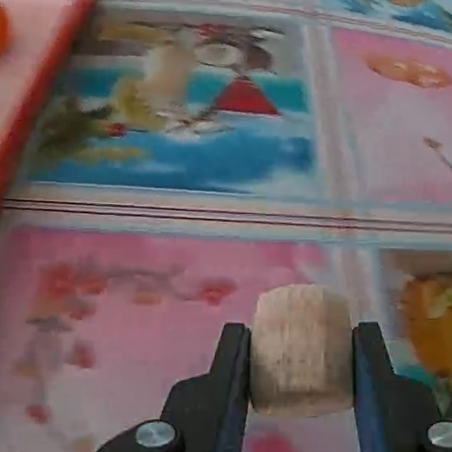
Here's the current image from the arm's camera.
Question: To put the beige chunk dead centre, is aiming the camera a bit more to the left the correct fix?
Answer: no

Question: One statement says the beige chunk is right of the image centre; another says it is left. Which should be rejected, the second or the first?
Answer: the second

